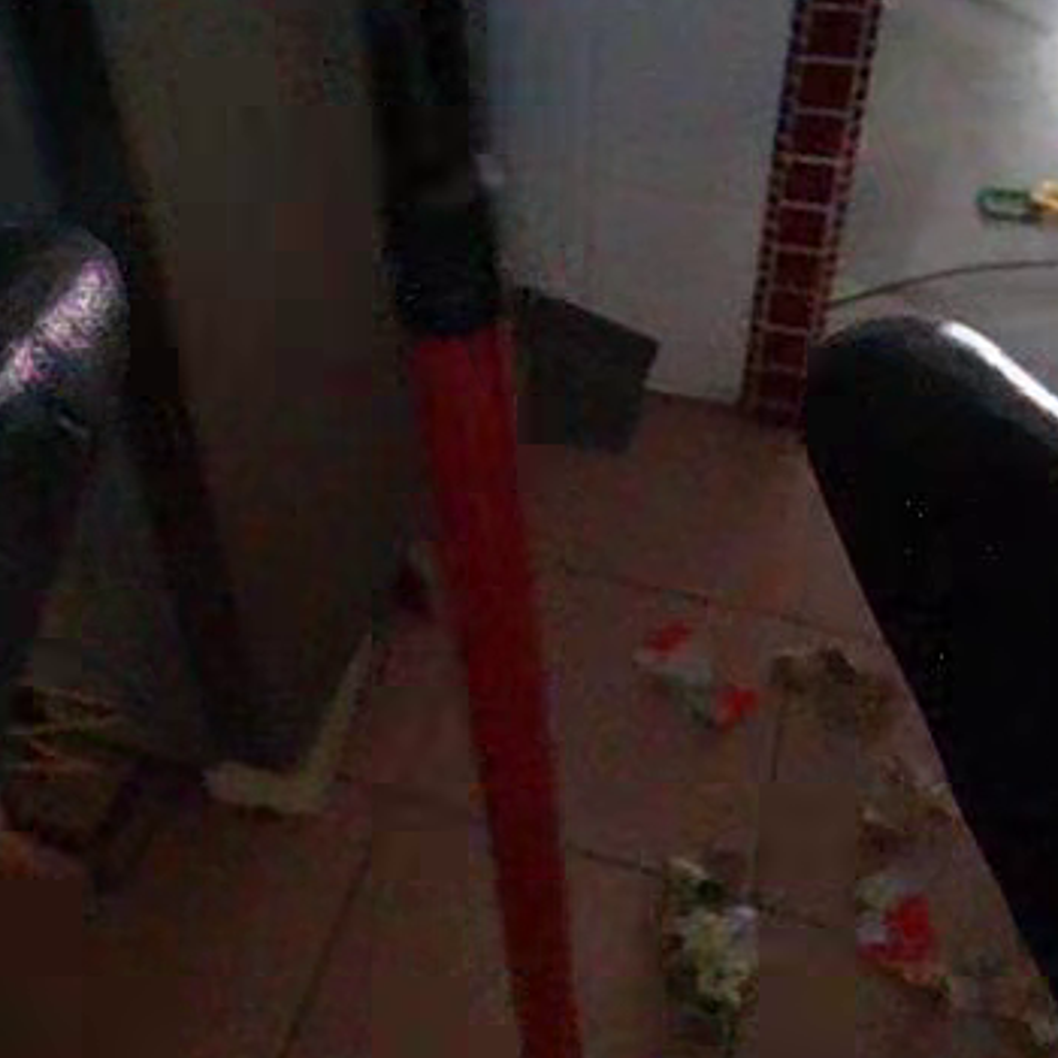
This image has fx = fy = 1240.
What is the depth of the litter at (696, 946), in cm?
87.1
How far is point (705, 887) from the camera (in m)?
0.92
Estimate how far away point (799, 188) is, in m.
1.18
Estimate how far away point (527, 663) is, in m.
0.30
